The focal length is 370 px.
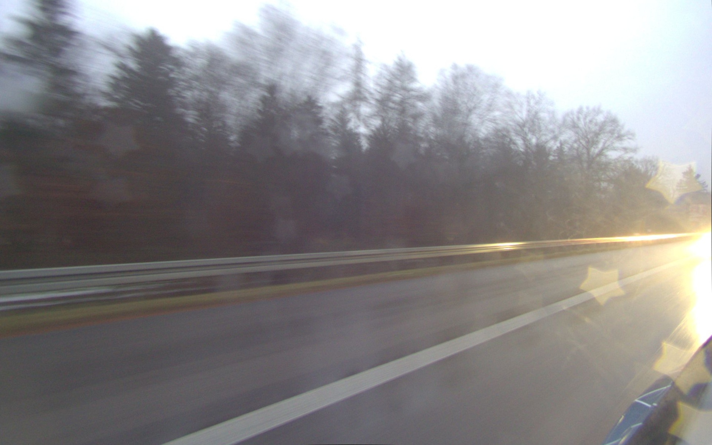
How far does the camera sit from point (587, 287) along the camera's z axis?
8665 mm

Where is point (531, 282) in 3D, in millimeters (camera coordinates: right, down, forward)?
(4464, 1538, 9120)

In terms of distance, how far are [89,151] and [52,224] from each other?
8.96 ft

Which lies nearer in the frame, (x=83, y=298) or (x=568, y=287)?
(x=568, y=287)

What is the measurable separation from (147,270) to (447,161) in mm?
41363

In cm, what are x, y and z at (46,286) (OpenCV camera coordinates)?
(-432, 93, 521)

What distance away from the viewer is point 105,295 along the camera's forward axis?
960 centimetres

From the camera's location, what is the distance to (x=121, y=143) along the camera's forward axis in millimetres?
9465

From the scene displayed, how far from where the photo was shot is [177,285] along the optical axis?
998cm

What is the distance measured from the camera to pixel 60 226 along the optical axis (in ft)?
30.1

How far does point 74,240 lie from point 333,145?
14.0 meters

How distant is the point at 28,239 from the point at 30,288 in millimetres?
3691

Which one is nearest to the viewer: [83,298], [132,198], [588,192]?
[83,298]

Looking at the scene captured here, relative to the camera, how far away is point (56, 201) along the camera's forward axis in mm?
8414

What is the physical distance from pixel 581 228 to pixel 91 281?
3997cm

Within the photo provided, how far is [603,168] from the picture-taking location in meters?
58.0

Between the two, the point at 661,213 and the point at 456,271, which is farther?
the point at 661,213

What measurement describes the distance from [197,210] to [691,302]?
12485mm

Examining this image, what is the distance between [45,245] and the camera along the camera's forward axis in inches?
325

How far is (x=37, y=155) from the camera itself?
8.21 metres

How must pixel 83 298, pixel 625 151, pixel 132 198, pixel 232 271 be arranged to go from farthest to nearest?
pixel 625 151
pixel 132 198
pixel 83 298
pixel 232 271

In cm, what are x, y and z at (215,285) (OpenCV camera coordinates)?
(-391, 186, 1058)

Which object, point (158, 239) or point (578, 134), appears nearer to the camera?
point (158, 239)
